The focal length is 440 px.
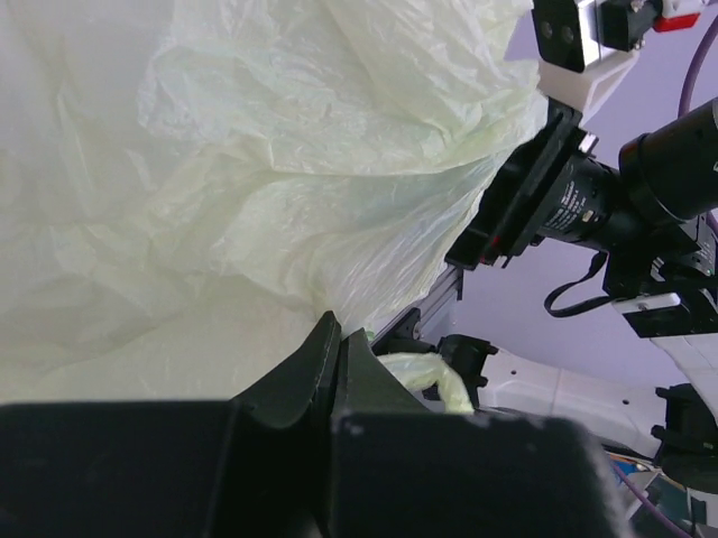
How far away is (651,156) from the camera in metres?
0.252

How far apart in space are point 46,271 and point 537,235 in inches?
11.09

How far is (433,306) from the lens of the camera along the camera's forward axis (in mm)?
790

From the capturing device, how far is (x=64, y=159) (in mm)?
217

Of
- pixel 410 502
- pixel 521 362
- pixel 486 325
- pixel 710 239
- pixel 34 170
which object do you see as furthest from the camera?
pixel 486 325

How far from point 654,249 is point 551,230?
0.255 feet

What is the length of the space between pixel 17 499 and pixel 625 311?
1.141 feet

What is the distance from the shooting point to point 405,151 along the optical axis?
176 millimetres

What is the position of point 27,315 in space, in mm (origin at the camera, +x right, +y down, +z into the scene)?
(-170, 21, 224)

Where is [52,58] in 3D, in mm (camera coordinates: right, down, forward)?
(-148, -104, 211)

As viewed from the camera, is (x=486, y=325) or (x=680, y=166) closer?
(x=680, y=166)

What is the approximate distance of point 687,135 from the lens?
23.5 centimetres

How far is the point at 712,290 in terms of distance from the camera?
28.1 centimetres

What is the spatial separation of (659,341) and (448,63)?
28.3 centimetres

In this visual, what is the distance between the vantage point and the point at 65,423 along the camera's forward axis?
0.105 ft

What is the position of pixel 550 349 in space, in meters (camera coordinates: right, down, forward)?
(0.372, 0.144, 0.843)

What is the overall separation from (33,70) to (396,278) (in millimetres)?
202

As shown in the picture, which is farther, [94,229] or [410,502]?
[94,229]

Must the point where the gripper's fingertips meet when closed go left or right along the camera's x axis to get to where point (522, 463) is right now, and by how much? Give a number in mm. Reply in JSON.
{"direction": "right", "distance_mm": 16}

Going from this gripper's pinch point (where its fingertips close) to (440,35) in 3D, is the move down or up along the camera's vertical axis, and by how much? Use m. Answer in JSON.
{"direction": "up", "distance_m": 0.107}

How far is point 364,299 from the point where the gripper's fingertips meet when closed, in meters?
0.011

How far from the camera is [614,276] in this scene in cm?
30.5

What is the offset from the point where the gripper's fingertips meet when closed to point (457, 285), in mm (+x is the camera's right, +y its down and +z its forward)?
(206, 5, 733)

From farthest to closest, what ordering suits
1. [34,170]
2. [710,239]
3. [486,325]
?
[486,325] > [710,239] > [34,170]

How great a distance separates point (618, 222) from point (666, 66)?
474 millimetres

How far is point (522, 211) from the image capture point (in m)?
0.245

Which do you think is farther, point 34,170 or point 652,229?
point 652,229
